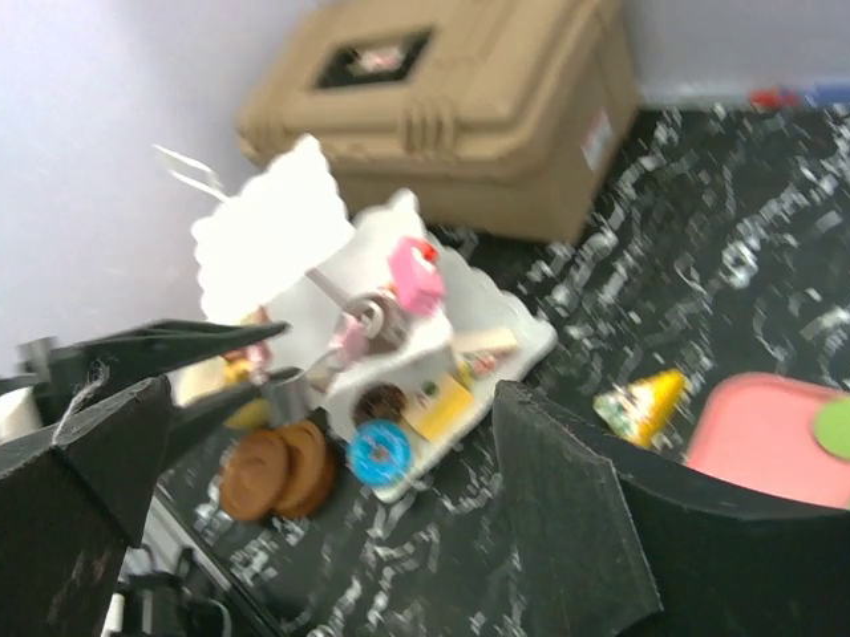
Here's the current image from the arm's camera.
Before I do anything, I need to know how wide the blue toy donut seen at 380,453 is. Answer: roughly 6.2 cm
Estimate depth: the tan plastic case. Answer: roughly 47.1 cm
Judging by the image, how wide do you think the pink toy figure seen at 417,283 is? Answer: roughly 4.1 cm
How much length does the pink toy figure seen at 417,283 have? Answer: roughly 7.2 cm
